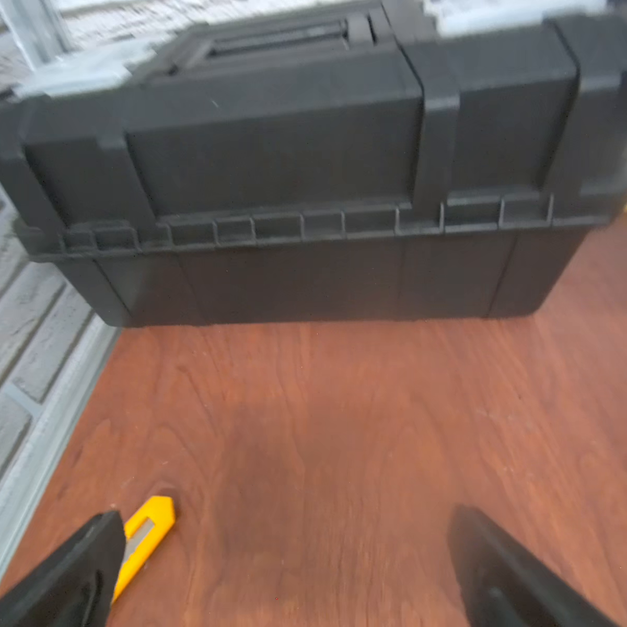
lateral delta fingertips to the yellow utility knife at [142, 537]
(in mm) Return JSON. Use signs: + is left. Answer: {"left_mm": 93}
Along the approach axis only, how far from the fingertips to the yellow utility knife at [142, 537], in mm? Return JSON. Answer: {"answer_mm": 80}
